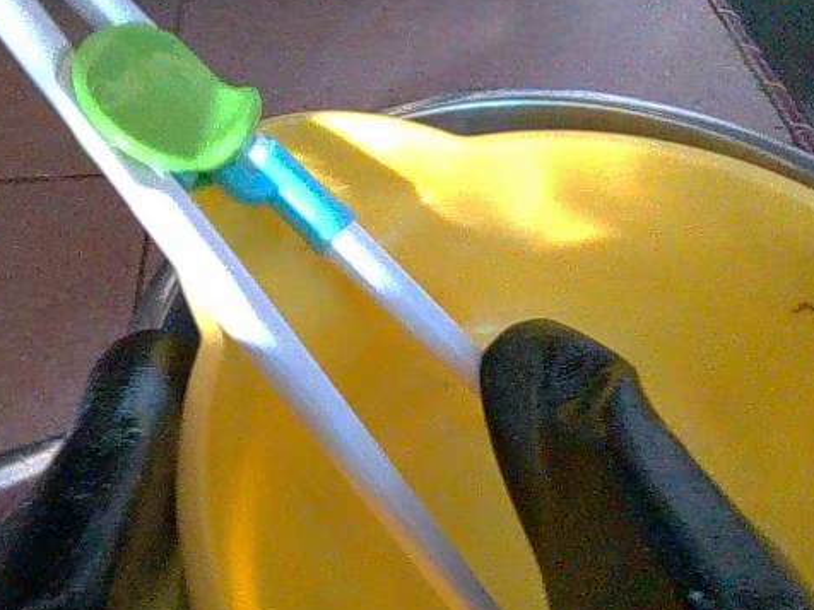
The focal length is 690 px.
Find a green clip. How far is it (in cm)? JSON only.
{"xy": [161, 99], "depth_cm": 10.6}
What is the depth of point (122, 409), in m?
0.080
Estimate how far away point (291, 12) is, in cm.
23.1
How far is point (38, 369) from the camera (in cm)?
16.3
